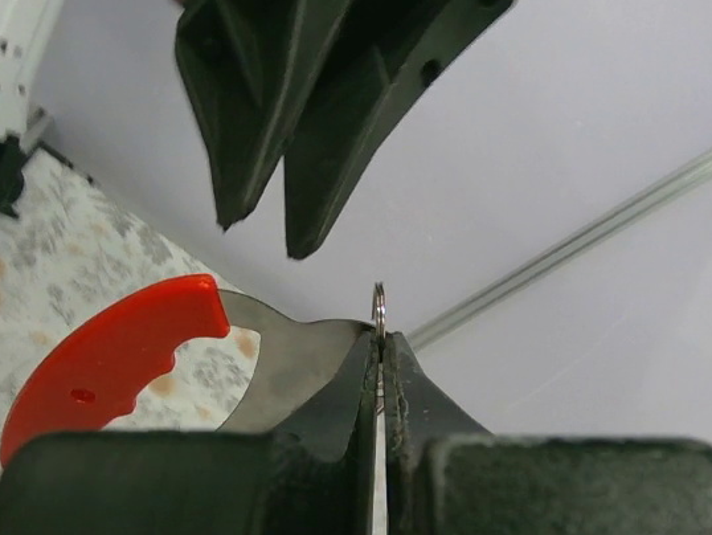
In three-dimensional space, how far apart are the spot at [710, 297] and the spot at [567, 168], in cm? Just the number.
29.7

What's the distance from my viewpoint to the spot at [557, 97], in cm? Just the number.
77.3

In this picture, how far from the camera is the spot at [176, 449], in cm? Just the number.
3.4

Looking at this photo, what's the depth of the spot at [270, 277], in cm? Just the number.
94.3

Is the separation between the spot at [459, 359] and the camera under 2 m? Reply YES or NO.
YES.

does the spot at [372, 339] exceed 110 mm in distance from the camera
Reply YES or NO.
YES.

